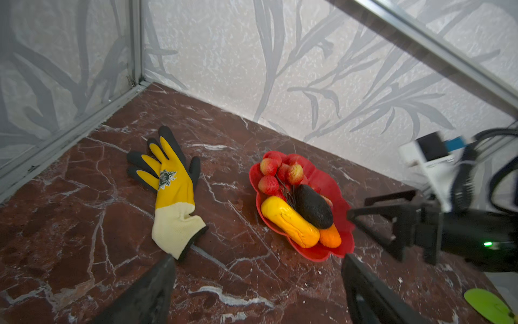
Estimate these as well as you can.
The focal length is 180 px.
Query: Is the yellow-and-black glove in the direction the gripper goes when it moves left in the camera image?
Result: yes
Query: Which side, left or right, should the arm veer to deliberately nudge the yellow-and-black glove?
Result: left
